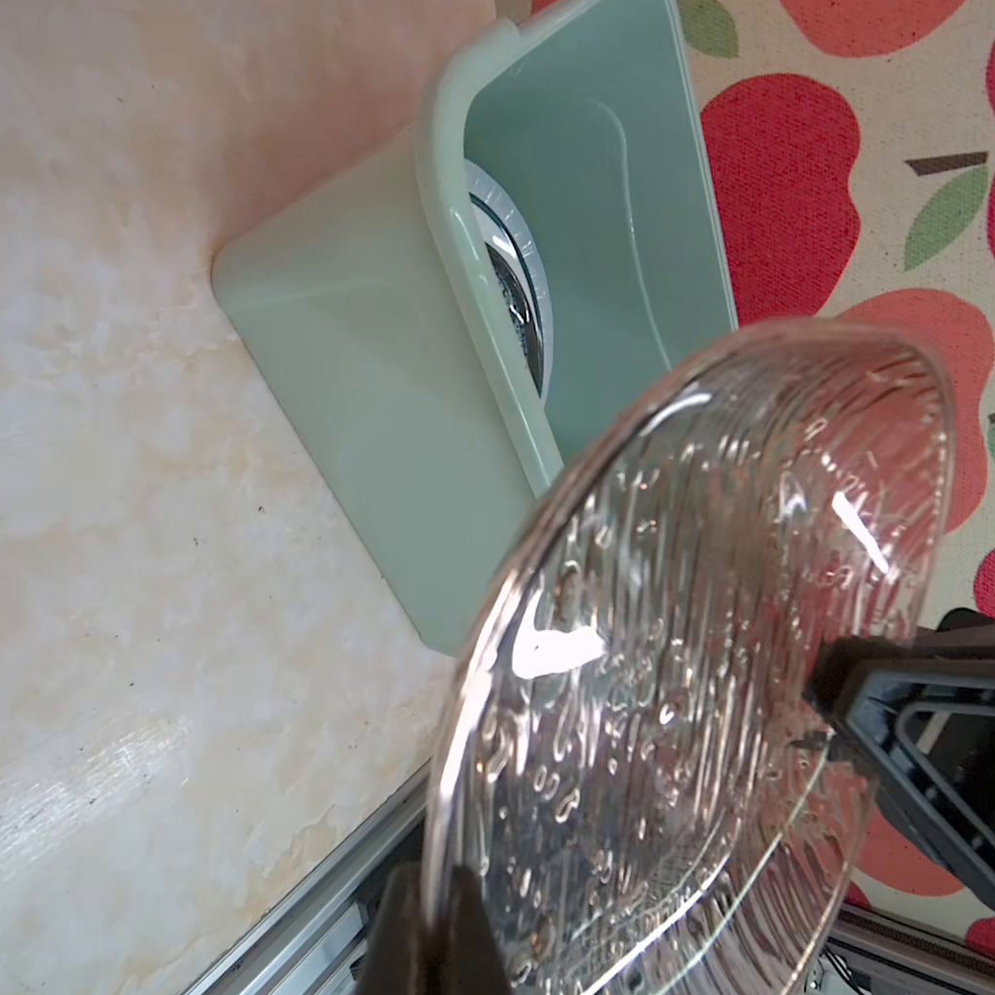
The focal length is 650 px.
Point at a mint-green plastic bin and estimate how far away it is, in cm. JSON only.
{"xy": [356, 290], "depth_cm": 27.7}
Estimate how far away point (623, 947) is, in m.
0.15
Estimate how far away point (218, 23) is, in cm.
36.3
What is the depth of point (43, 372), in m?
0.30
